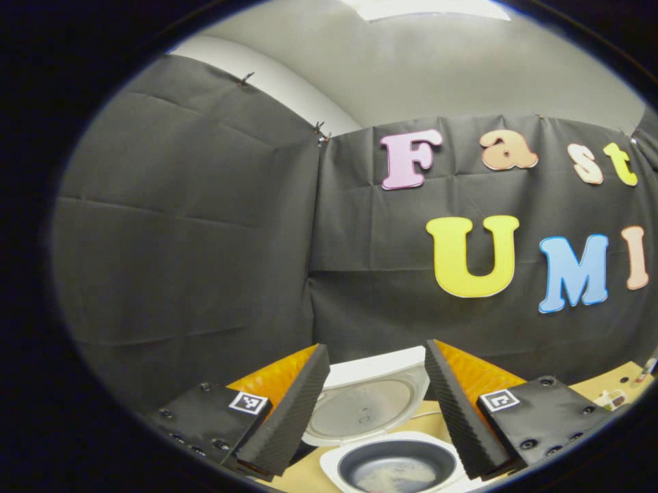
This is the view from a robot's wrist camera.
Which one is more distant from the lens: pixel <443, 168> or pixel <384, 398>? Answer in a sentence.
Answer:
In this photo, of pixel <443, 168> and pixel <384, 398>, the more distant one is pixel <443, 168>.
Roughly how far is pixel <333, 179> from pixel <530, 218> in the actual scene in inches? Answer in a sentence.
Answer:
As the crow flies, pixel <333, 179> to pixel <530, 218> is 37.6 inches.
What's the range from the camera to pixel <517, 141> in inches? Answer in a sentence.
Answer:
The range from the camera to pixel <517, 141> is 23.2 inches.
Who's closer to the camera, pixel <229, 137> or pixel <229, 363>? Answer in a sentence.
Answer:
Comparing pixel <229, 137> with pixel <229, 363>, the nearer to the camera is pixel <229, 363>.
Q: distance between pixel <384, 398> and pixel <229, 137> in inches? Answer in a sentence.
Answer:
In the real scene, pixel <384, 398> and pixel <229, 137> are separated by 40.2 inches, point to point.
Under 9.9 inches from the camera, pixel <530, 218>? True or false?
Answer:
false
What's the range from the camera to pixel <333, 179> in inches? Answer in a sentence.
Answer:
From where the picture was taken, pixel <333, 179> is about 44.0 inches away.
